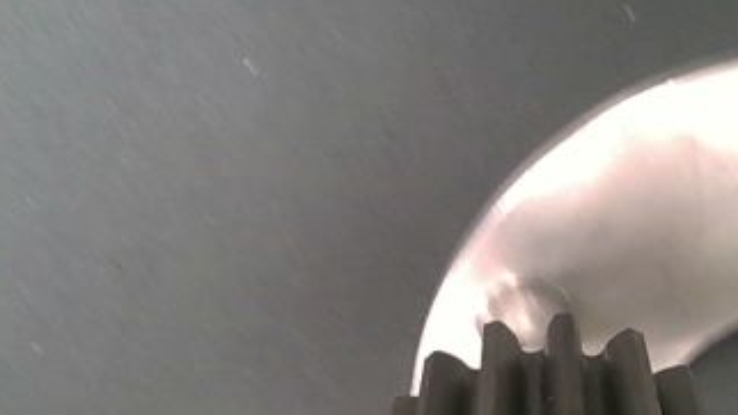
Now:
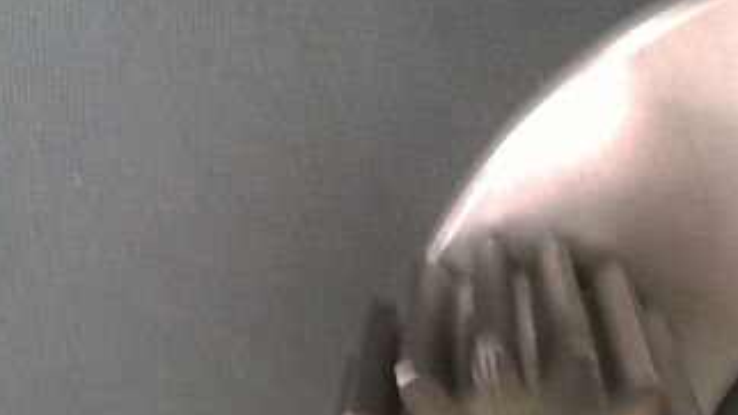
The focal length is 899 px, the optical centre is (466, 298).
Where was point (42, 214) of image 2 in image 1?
[180, 242]
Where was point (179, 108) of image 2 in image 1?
[293, 173]
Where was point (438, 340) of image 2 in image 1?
on the gripper
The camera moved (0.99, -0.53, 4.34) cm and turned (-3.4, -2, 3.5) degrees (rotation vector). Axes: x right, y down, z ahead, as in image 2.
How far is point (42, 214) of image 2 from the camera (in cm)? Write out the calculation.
Match in image 1: (180, 242)
Lens distortion: small
Corrected for the turn = (180, 242) rotated by (3.4, 2, -3.5) degrees = (208, 206)
Disparity in x = 208 - 42 = 166 px
Pixels from centre = 208 - 466 = -258 px
Depth = (focal length * move right - pixels from centre * move ahead) / disparity = (899 * 0.99 - (-258) * 4.34) / 166 = (890.01 - (-1119.72)) / 166 = 2009.73 / 166 = 12.1 cm
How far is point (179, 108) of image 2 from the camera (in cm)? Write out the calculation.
Match in image 1: (293, 173)
Lens distortion: small
Corrected for the turn = (293, 173) rotated by (3.4, 2, -3.5) degrees = (315, 129)
Disparity in x = 315 - 179 = 136 px
Pixels from centre = 315 - 466 = -151 px
Depth = (focal length * move right - pixels from centre * move ahead) / disparity = (899 * 0.99 - (-151) * 4.34) / 136 = (890.01 - (-655.34)) / 136 = 1545.35 / 136 = 11.4 cm
